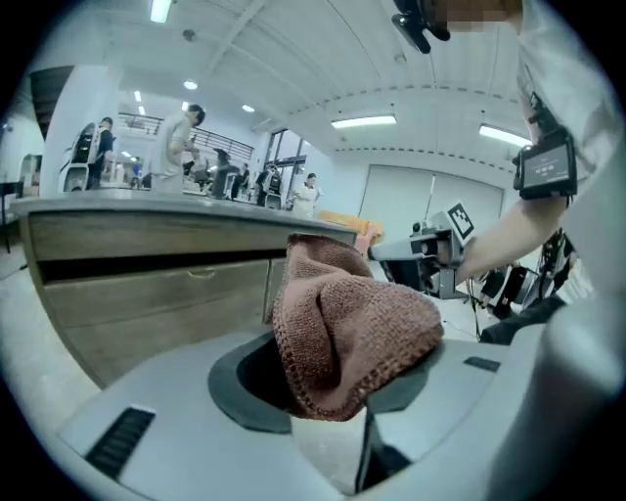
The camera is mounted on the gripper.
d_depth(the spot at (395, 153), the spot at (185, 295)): 3.00 m
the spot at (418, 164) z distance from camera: 2.90 m
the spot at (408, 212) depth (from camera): 3.29 m
